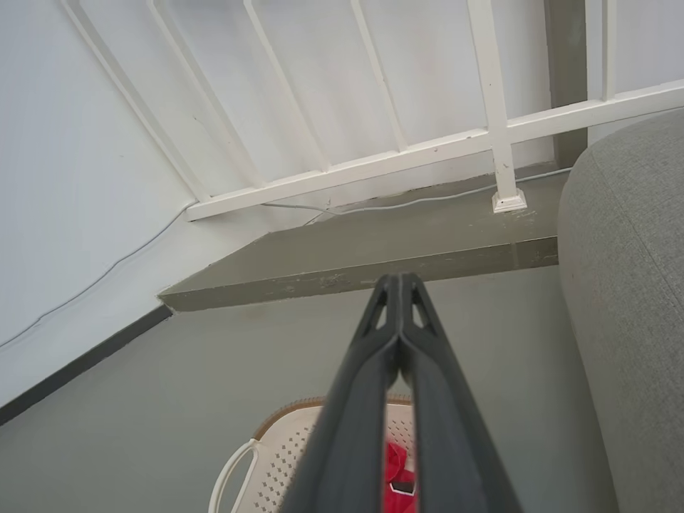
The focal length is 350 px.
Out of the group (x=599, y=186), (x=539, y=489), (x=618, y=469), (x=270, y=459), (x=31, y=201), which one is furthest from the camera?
(x=31, y=201)

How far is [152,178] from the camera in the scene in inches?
37.51

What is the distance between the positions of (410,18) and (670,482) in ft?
2.991

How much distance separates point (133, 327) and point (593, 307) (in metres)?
1.146

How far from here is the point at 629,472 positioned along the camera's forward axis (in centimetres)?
22.9

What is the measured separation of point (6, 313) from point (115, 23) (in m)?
0.738

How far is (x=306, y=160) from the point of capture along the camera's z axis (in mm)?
1081

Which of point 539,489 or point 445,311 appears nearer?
point 539,489

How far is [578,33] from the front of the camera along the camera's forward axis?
0.649 m

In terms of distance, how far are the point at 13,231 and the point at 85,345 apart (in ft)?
1.153

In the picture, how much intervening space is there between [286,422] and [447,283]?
1.386 ft

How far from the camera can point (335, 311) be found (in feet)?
2.658

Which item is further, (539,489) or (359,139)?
(359,139)

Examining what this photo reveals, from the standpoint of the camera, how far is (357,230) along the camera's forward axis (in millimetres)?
922

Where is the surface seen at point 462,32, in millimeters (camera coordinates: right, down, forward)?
(275, -514, 762)

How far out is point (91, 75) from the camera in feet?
2.699

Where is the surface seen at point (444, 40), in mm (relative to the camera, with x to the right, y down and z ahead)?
(239, -506, 785)

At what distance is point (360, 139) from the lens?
993 millimetres

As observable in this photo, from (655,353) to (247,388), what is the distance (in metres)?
0.699

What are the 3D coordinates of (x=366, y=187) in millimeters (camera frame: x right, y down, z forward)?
(76, -208, 1061)

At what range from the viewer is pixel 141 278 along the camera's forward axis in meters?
1.037

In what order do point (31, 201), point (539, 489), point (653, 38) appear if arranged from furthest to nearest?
point (31, 201) → point (653, 38) → point (539, 489)

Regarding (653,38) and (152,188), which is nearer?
(653,38)
